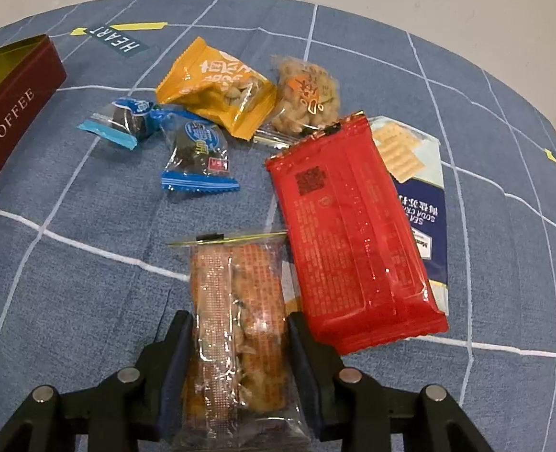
Query: How far is the surface at 53,115 from me, looking through this camera? Answer in centimeters. Format: JSON
Result: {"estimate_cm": 17.0}
Query: What's the camera's distance to the surface at 105,350? Answer in centimeters. Format: JSON
Result: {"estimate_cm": 10.6}
Query: Work out how far the surface at 418,370 is from the camera's viewpoint. Answer in centimeters. Format: JSON
Result: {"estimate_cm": 12.1}
Query: The surface at 105,350 is how far from the surface at 418,370? Answer in centimeters. Format: JSON
Result: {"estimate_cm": 14.9}
